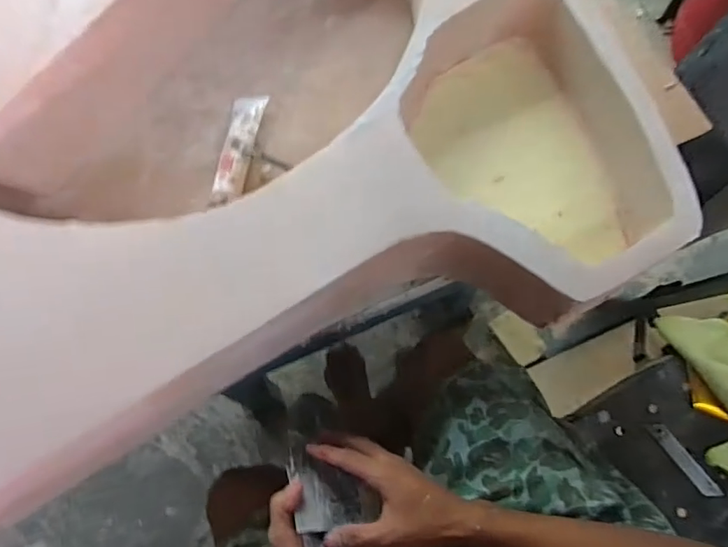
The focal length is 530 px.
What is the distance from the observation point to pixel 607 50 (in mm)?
591

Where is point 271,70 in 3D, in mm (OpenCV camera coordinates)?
(-131, -282, 761)

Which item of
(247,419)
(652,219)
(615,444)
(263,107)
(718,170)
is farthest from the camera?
(247,419)

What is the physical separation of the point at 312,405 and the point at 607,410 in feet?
2.491

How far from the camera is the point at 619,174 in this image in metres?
0.596

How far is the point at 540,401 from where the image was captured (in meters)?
0.647

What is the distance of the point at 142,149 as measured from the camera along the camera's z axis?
0.689 metres

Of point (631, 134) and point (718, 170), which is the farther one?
point (718, 170)

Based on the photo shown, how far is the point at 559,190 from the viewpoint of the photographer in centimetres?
62.4

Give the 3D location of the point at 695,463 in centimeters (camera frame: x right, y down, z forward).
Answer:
(38.9, 22.5, 61.8)

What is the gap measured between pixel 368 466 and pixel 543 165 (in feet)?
1.286

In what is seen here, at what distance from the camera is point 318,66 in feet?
2.538

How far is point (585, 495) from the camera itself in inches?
19.94

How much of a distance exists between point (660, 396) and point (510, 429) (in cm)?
22.7

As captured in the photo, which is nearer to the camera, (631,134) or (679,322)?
(631,134)

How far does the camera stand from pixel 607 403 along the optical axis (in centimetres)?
65.5

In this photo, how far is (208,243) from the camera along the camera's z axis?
517 millimetres

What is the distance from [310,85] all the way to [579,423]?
57.4 cm

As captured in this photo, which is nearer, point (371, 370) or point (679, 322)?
point (679, 322)

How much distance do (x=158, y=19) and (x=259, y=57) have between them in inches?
5.71

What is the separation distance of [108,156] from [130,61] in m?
0.117

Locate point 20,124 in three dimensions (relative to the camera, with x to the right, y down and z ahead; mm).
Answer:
(-390, -167, 600)

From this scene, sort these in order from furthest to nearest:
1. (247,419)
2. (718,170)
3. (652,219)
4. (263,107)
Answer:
(247,419) > (718,170) > (263,107) > (652,219)
